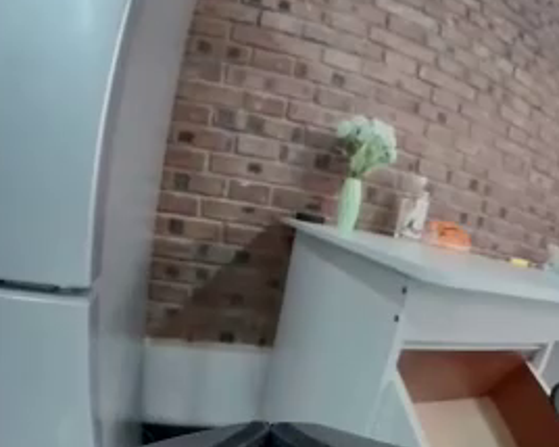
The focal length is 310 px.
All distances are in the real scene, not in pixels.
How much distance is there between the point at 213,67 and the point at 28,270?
2.378 feet

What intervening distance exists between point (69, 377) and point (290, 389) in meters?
0.514

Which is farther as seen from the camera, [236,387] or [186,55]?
[236,387]

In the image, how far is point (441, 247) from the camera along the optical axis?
832 millimetres

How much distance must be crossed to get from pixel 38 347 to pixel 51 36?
8.84 inches

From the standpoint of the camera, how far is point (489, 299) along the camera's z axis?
1.089 ft

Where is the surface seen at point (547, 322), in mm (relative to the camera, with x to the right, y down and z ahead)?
(396, 131, 371)

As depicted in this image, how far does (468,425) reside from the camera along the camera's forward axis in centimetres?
38.6

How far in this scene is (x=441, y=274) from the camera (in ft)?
0.826

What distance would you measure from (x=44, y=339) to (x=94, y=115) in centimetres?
16.5

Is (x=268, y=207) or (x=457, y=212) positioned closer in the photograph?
(x=268, y=207)

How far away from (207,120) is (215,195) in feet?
0.628

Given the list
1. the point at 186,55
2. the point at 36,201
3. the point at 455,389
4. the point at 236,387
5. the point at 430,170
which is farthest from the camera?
the point at 430,170

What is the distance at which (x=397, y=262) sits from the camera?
30.1 cm

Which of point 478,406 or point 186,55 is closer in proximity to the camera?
point 478,406

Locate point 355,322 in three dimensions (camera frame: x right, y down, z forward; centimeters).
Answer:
(10.4, 13.1, 40.4)

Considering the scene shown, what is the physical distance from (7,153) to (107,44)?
0.100 meters

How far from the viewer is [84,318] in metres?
0.198

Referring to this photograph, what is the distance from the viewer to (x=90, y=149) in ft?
0.629

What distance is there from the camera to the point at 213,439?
8.1 cm

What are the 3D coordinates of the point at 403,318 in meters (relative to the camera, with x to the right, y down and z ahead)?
(0.133, 0.098, 0.313)

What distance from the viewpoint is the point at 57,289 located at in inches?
7.65

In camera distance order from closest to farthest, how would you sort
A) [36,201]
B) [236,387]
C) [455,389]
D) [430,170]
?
[36,201] < [455,389] < [236,387] < [430,170]
